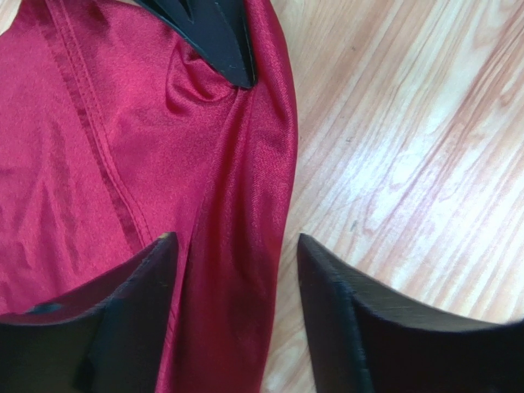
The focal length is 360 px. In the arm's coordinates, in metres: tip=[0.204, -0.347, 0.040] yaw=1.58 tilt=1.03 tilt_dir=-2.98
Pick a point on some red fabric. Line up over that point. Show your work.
Red fabric: pixel (89, 146)
Spot straight below the gripper: (248, 245)
Offset right in the picture ≈ -0.093 m
Offset up in the picture ≈ 0.055 m
Picture right, in the arm's axes = (cos(yaw), sin(yaw)) = (cos(1.58), sin(1.58)) = (-0.009, 1.000)
Picture up, in the arm's axes = (-sin(yaw), cos(yaw)) = (-1.000, -0.009)
Move = offset right * picture right + offset up * picture up = -0.093 * (-0.009, 1.000) + 0.055 * (-1.000, -0.009) = (-0.054, -0.093) m
New position = tip + move = (0.204, -0.347) + (-0.054, -0.093) = (0.150, -0.440) m
Distance to move = sqrt((-0.054)^2 + (-0.093)^2) = 0.108 m
Lined up already (within 0.02 m)? 0.108 >= 0.02, so no
